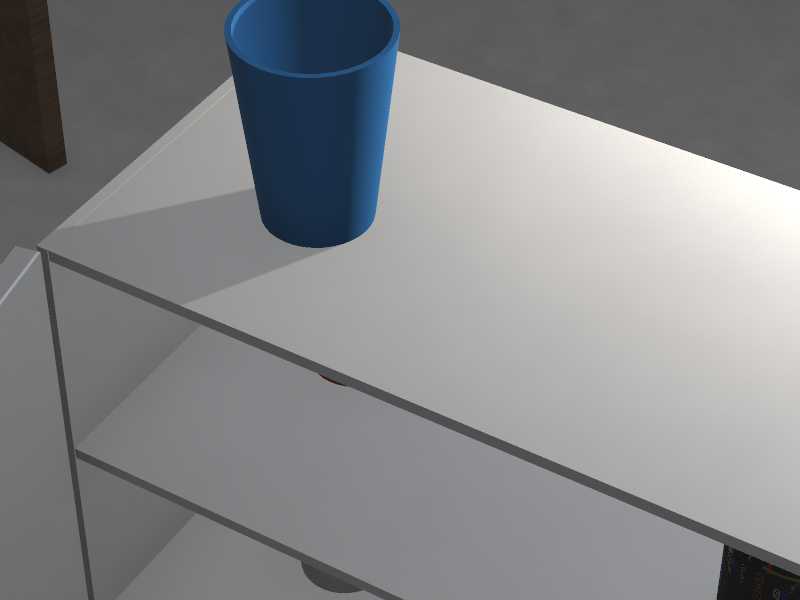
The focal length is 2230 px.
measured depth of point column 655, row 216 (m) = 1.085
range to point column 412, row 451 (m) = 1.150
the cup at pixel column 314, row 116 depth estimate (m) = 1.004
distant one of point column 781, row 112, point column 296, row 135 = point column 781, row 112
